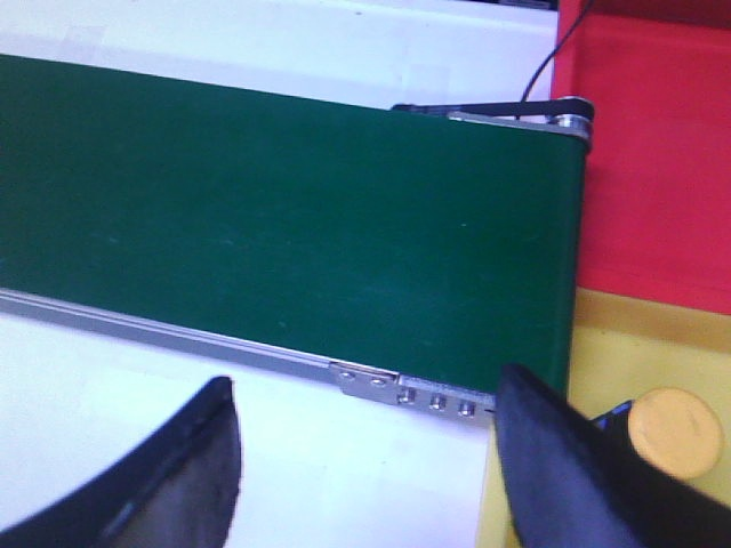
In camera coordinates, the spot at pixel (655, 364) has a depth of 32.6 centimetres.
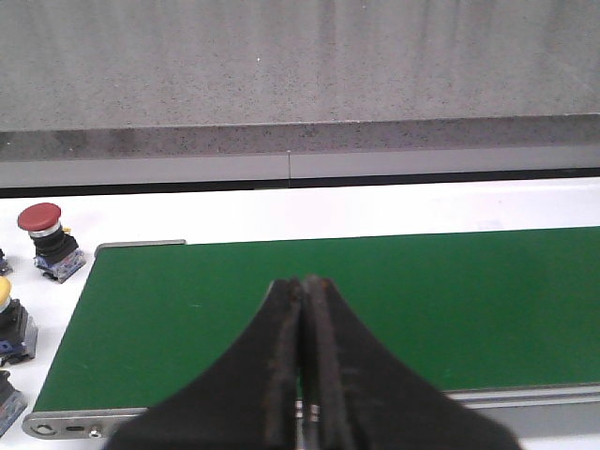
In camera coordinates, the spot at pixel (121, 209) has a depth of 55.9 centimetres.
